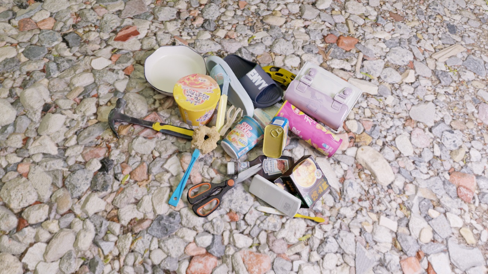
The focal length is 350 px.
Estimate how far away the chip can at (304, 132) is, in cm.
106.2
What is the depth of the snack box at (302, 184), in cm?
97.5
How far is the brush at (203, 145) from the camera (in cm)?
98.9
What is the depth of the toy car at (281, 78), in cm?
118.2
